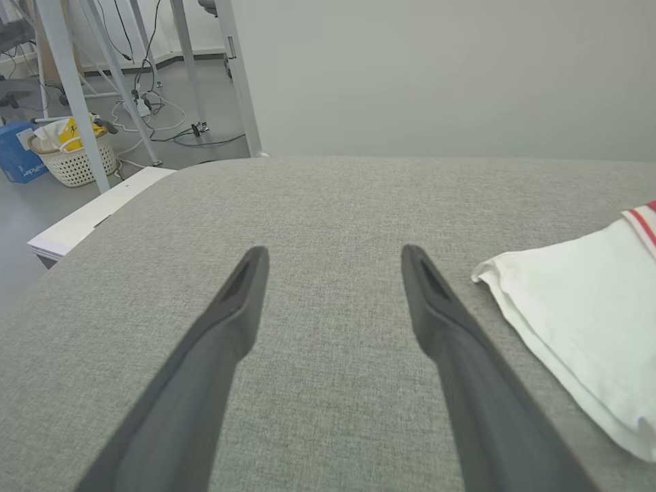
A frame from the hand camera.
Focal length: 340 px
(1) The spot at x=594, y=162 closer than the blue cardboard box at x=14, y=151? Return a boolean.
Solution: True
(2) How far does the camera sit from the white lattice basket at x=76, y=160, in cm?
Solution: 109.7 centimeters
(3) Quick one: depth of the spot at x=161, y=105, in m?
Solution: 1.866 meters
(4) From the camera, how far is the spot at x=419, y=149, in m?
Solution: 0.595 meters
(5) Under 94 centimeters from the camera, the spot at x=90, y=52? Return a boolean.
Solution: False
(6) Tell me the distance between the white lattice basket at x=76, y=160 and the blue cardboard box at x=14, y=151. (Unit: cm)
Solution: 31.4 centimeters
